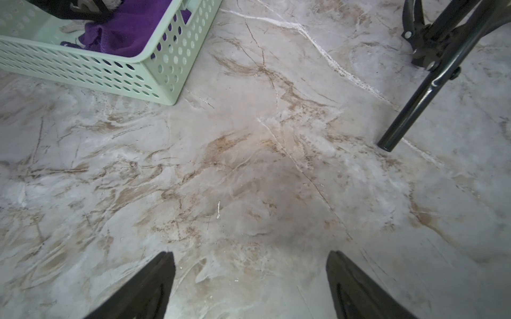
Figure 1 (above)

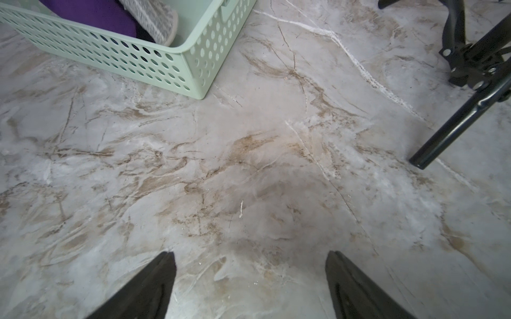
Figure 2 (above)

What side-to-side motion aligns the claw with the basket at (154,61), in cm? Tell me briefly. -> About 11.4 centimeters left, I think.
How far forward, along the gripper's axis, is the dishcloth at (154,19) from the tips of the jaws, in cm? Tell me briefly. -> Around 22.5 centimeters forward.
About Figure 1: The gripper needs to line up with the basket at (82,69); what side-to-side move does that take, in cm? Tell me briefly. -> 20.7 centimeters left or so.
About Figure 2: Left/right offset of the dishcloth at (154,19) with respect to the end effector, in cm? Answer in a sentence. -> It's 13.1 centimeters left.
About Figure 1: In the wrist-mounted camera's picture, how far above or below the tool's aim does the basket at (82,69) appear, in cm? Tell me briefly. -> Estimate: 8.1 centimeters up.
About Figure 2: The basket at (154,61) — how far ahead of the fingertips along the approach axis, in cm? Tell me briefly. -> Looks like 16.9 centimeters.
